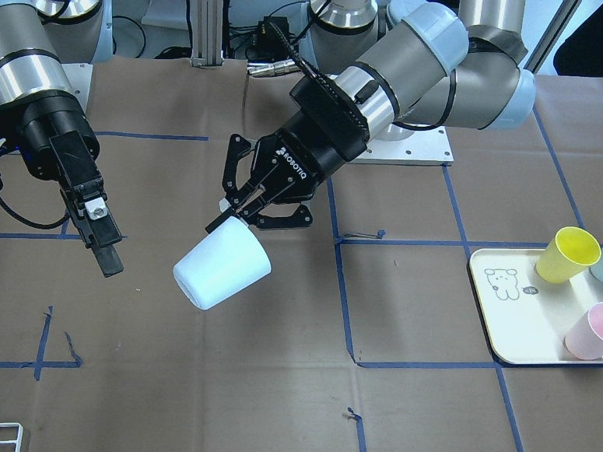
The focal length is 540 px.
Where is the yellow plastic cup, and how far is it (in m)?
(574, 250), 0.938 m
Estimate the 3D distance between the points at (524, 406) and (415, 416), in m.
0.18
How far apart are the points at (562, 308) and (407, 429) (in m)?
0.37
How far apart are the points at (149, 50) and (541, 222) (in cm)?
178.8
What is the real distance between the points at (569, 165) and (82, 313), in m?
0.99
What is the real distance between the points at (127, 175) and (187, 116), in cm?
19.1
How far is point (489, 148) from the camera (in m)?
1.11
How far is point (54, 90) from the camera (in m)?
0.54
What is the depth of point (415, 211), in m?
1.03
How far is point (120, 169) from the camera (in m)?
1.04
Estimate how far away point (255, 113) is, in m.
1.13
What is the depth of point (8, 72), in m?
0.53
